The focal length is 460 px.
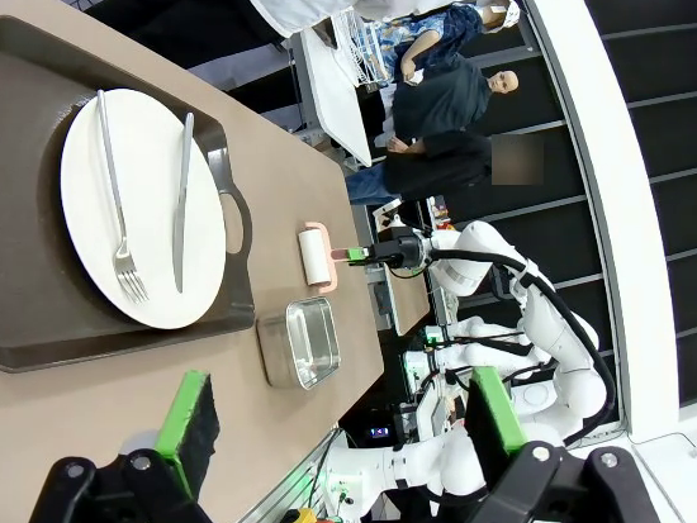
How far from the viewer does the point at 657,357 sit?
2.95m

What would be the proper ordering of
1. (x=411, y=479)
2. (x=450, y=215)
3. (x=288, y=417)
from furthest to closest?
1. (x=450, y=215)
2. (x=411, y=479)
3. (x=288, y=417)

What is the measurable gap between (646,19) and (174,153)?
3.94m

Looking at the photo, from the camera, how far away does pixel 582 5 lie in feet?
9.79

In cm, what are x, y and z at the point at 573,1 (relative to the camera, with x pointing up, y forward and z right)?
(208.8, 300.5, 184.1)

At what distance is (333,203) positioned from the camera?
1120 millimetres

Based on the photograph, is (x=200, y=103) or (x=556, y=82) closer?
(x=200, y=103)

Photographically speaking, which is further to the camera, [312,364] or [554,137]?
[554,137]

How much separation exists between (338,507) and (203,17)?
1.20m

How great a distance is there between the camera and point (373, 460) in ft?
3.44

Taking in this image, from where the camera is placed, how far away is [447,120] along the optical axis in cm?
280.3

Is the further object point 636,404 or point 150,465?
point 636,404

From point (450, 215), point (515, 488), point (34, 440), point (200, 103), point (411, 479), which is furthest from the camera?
point (450, 215)

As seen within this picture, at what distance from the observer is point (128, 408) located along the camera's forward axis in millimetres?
372

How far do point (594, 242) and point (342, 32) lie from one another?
2.67 meters

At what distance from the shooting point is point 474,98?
2.71 meters

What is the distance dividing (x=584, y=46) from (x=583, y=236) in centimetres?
151.6

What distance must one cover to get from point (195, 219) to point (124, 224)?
130 millimetres

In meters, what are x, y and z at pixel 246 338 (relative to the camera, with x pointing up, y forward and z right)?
(-0.104, 0.603, -0.137)

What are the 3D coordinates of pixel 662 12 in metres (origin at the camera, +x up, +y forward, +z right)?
(2.020, 2.742, 2.592)

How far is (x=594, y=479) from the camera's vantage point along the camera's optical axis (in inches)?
3.68

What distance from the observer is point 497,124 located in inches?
136.23

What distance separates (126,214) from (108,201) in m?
0.03
